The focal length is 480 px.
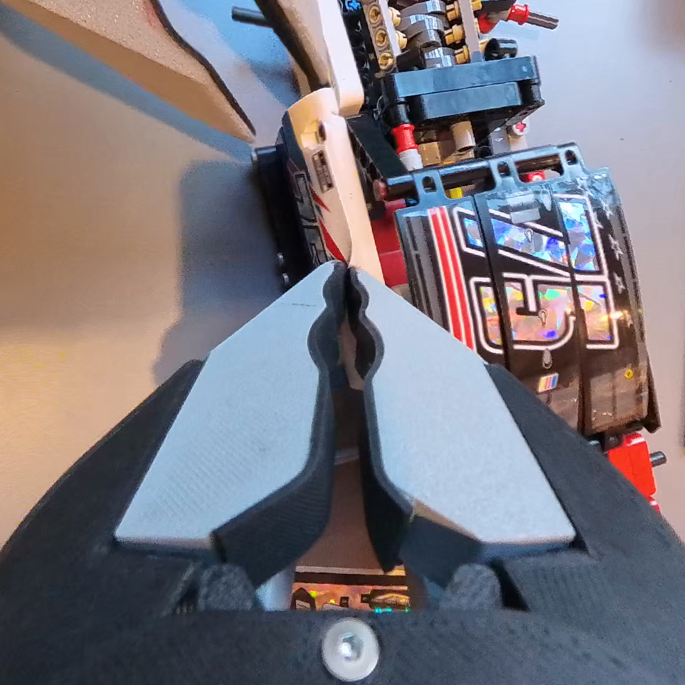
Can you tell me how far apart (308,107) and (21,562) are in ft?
0.426

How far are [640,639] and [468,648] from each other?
21 millimetres

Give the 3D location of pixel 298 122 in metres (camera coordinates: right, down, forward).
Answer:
(-0.014, -0.068, 0.144)

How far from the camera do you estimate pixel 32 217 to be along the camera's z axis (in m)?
0.176

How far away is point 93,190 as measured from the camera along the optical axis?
17.9 centimetres

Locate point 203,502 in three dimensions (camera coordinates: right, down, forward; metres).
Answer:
(-0.020, 0.022, 0.070)

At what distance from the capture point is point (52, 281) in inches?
7.03

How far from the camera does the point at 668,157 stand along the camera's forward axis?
222 millimetres

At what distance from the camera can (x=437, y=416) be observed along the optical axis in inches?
3.32

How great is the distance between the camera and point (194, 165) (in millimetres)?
185

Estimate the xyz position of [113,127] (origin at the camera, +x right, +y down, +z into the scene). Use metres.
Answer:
(-0.087, -0.083, 0.179)

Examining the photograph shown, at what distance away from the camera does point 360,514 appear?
20.5 centimetres

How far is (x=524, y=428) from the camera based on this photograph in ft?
0.270

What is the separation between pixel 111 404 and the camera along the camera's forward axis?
7.29 inches
